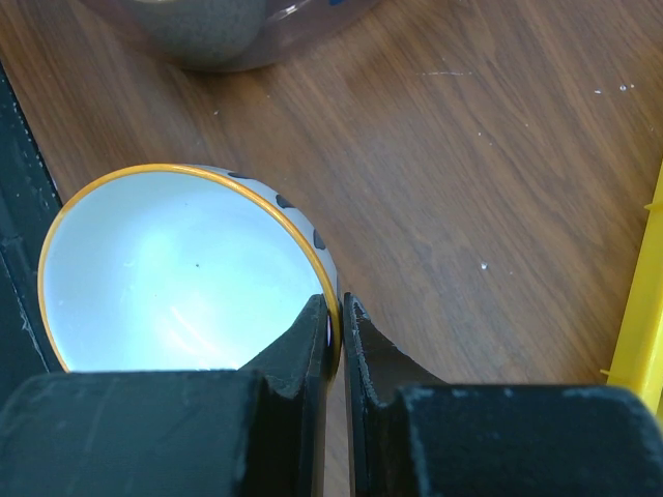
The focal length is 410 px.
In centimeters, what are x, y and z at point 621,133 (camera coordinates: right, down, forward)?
(21.9, -9.5, 31.3)

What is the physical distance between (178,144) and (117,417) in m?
0.353

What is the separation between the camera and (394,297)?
0.316 metres

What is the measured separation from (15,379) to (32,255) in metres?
0.103

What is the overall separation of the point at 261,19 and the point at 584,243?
29.3 centimetres

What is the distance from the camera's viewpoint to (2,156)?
357mm

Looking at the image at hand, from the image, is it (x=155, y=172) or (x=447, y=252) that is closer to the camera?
(x=155, y=172)

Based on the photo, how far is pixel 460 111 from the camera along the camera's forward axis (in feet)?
1.073

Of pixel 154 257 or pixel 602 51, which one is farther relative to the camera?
pixel 602 51

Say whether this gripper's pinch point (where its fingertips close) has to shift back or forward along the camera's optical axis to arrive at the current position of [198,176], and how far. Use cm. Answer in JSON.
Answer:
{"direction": "back", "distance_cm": 2.3}

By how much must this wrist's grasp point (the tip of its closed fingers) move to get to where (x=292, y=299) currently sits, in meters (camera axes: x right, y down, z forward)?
(-0.018, 0.000, 0.016)

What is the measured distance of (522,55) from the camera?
12.89 inches

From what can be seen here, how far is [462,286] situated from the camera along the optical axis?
0.312 meters

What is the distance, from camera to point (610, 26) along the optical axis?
0.323 metres

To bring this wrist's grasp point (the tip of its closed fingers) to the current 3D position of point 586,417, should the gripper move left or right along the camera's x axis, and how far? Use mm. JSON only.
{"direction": "right", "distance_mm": 21}

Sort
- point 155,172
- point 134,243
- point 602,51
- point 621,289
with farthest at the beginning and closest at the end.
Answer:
1. point 602,51
2. point 621,289
3. point 134,243
4. point 155,172

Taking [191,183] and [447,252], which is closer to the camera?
[191,183]

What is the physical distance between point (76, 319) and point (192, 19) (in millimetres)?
223

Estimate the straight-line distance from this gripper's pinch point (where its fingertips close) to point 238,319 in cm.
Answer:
4.9

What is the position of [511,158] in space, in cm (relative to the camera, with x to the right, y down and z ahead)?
(13.5, -7.6, 31.9)

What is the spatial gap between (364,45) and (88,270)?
285 millimetres

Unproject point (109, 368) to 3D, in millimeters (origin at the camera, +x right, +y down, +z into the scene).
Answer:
(-90, 44, 158)

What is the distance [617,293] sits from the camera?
0.301 metres

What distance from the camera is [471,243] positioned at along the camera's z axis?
12.40 inches

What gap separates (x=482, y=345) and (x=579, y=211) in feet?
0.417

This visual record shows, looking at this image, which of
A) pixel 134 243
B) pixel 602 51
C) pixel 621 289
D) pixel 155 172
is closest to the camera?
pixel 155 172

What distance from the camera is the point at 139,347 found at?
168 millimetres
